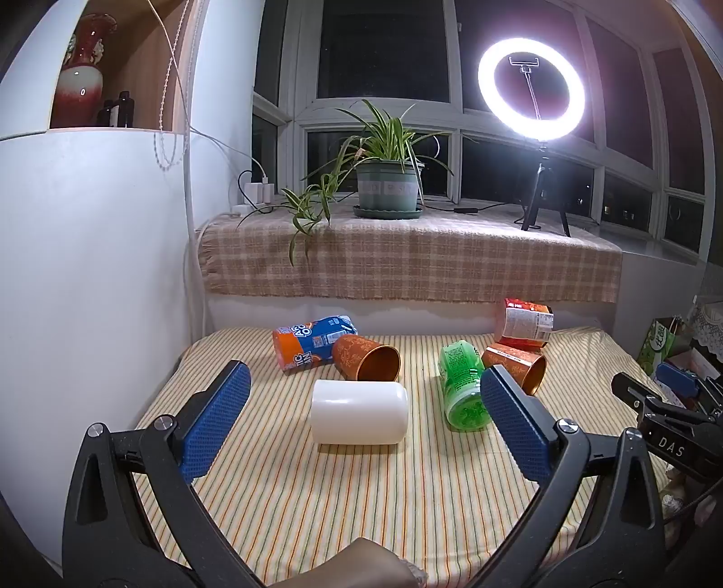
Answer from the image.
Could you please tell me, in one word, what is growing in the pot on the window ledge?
Plant

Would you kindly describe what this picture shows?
An open gripper with blue pads faces a striped cloth scattered with containers lying on their sides, with a potted plant and a lit ring light on a ledge by the windows behind.

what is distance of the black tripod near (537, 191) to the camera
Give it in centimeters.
47.6

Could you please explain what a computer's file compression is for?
It makes files smaller so they take up less storage and are quicker to send.

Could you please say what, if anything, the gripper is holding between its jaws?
The gripper isn't holding anything.

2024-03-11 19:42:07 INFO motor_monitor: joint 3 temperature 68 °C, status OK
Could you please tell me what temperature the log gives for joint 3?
68 °C

